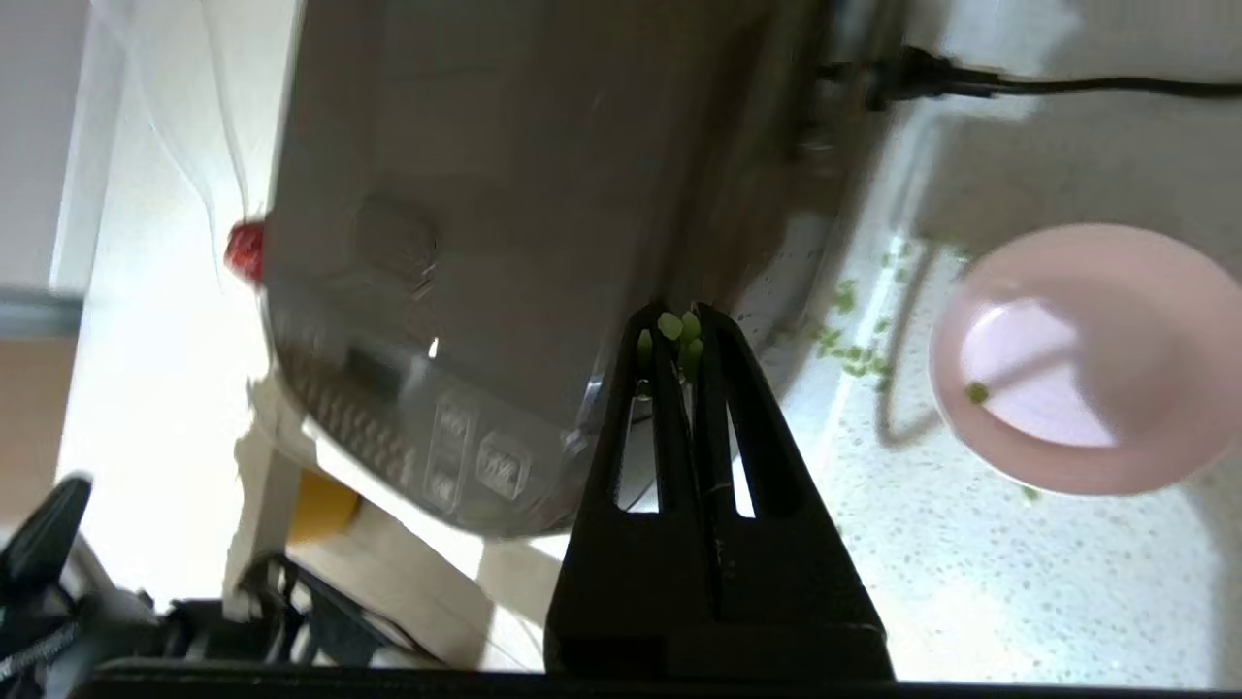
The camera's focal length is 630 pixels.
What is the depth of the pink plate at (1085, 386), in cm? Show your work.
Real size ~ 12.8 cm
Edges: (1085, 224), (1085, 494)
Apparent size = 494 - 224 = 270 px
Depth = focal length * real size / apparent size = 630 * 12.8 / 270 = 29.9 cm
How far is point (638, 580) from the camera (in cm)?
7.0
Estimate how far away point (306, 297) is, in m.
0.294
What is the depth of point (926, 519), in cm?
34.7
